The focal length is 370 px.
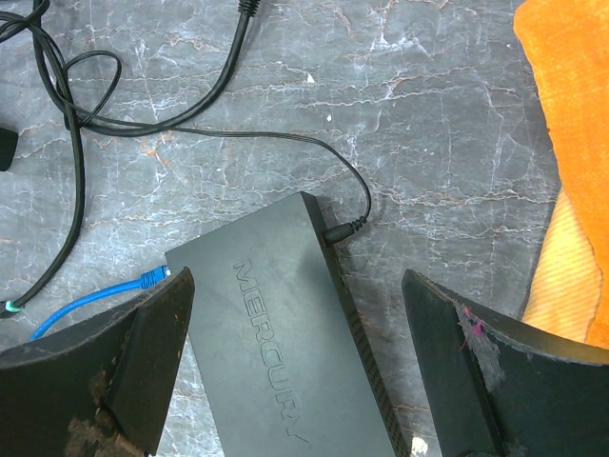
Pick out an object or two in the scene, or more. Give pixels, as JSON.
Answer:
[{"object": "plug", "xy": [152, 278]}]

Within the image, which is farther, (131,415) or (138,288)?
(138,288)

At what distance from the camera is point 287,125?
0.24 metres

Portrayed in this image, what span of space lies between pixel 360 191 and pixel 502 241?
0.08 meters

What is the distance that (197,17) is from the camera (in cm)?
26.5

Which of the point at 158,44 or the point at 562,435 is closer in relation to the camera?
the point at 562,435

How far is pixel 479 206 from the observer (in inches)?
7.77

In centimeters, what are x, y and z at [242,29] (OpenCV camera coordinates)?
(-4.0, -13.1, 24.4)

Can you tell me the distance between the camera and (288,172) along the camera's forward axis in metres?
0.24

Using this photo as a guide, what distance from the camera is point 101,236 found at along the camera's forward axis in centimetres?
28.8

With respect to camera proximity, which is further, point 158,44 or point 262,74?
point 158,44

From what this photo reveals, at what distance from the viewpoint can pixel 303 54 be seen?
0.24m

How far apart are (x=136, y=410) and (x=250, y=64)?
21.9 cm

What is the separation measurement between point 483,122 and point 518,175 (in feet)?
0.11

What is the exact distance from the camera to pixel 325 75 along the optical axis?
23.0 cm

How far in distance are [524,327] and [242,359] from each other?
0.16 m

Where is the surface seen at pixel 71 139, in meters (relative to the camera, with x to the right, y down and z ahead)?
(-0.190, -0.074, 0.304)

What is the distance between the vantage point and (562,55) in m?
0.14
